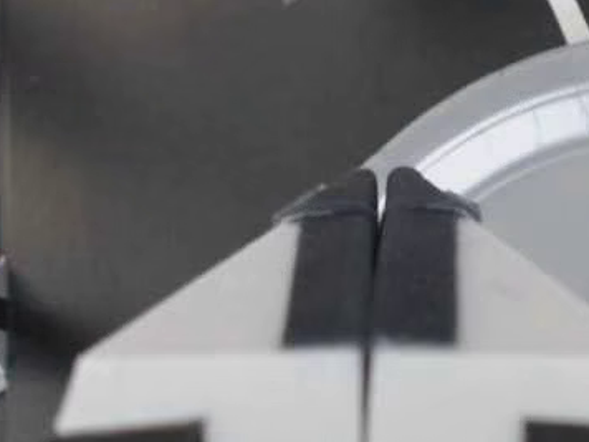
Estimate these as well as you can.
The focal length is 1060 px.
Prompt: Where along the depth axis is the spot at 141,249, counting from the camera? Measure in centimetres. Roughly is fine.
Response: roughly 50cm

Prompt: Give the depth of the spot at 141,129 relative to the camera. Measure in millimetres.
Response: roughly 535mm

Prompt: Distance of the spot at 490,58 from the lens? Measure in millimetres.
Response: roughly 406mm

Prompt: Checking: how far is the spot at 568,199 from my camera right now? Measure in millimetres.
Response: roughly 355mm

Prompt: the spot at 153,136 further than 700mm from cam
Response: no

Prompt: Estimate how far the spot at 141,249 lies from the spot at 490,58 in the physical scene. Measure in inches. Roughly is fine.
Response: roughly 7in

